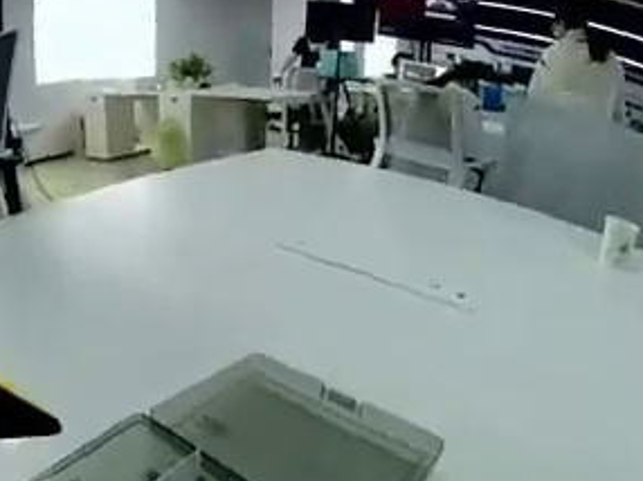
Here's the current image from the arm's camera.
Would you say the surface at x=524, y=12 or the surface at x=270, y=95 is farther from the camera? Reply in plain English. Of the surface at x=524, y=12 and the surface at x=270, y=95, the more remote from the camera is the surface at x=524, y=12.
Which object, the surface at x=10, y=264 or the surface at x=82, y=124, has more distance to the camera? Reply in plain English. Of the surface at x=10, y=264 and the surface at x=82, y=124, the more distant from the viewpoint is the surface at x=82, y=124.
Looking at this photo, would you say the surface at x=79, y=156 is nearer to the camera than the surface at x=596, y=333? no
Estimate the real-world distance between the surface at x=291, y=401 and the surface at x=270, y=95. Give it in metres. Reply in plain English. The vector from the surface at x=291, y=401 to the surface at x=270, y=95 has a length of 3.77m.
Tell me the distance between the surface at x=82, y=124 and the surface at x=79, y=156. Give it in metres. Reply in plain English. Between the surface at x=82, y=124 and the surface at x=79, y=156, the distance is 0.34m.
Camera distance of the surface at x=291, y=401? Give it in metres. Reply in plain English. The distance between the lens and the surface at x=291, y=401 is 0.33m.
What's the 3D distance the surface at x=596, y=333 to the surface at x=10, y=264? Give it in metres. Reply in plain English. From the surface at x=596, y=333 to the surface at x=10, y=264 it is 0.77m.
